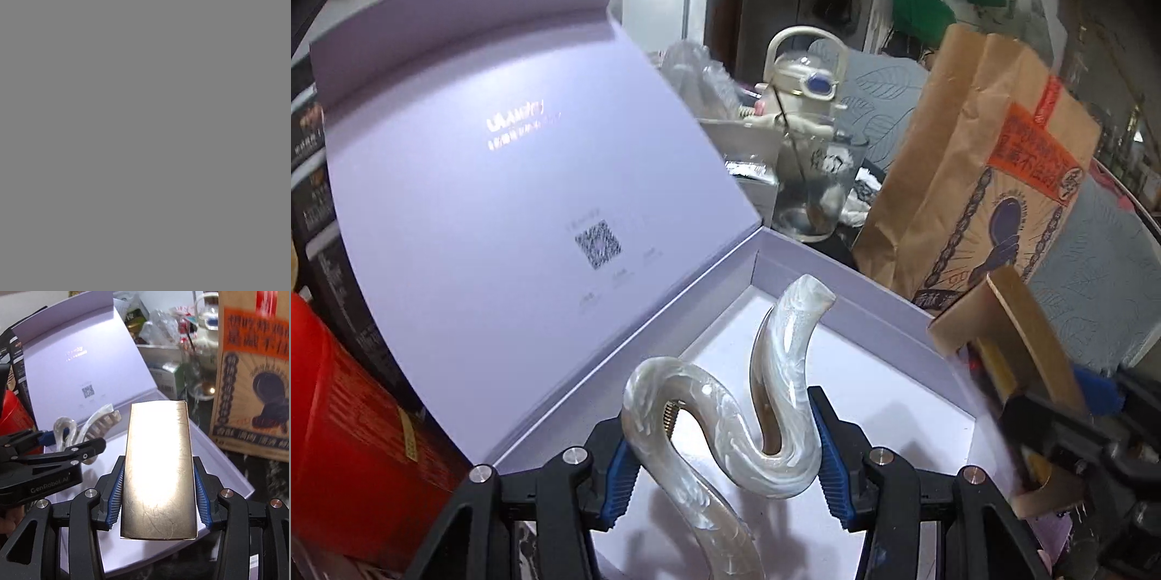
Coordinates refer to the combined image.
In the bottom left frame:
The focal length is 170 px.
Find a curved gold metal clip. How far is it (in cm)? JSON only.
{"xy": [159, 475], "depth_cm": 10.1}
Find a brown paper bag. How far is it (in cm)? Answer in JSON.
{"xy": [273, 370], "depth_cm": 14.2}
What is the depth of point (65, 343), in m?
0.274
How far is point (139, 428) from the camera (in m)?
0.121
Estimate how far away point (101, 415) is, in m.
0.185
